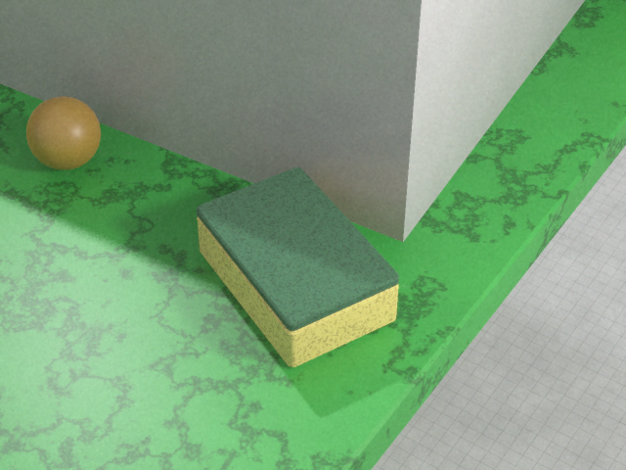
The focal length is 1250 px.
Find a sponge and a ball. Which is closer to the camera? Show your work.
Sponge: at (297, 265), depth ≈ 63.4 cm
Ball: at (63, 133), depth ≈ 70.9 cm
Comparison: 63.4 < 70.9
Closer: sponge
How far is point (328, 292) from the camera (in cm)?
62.1
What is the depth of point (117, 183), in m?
0.730
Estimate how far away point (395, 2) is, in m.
0.595
